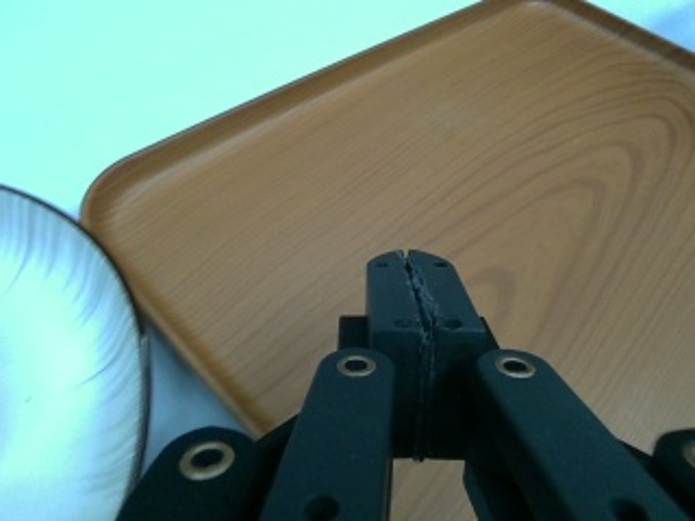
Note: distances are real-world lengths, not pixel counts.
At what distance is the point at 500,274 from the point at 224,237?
0.116m

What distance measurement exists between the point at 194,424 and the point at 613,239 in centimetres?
19.6

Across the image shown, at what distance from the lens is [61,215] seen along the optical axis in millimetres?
156

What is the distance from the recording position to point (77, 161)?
21.8cm

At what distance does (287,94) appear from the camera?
0.811 ft

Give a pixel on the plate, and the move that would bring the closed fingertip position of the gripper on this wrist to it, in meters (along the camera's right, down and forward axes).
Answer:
[3, 359], offset (-0.123, 0.024, 0.040)

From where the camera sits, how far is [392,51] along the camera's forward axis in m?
0.288

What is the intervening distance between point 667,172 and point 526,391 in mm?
250

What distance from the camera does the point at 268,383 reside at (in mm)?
160

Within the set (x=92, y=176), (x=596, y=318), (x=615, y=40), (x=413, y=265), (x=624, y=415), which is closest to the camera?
(x=413, y=265)

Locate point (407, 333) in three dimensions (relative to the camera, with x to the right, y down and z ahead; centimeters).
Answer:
(1.0, 1.3, 8.1)

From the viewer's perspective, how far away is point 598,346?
0.595 feet

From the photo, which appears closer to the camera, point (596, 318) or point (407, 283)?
point (407, 283)

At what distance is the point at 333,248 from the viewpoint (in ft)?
0.650

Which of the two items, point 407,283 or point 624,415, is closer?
point 407,283

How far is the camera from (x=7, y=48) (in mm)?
262

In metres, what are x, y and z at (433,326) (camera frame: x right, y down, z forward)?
(0.015, 0.012, 0.083)

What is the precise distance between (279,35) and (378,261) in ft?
0.768
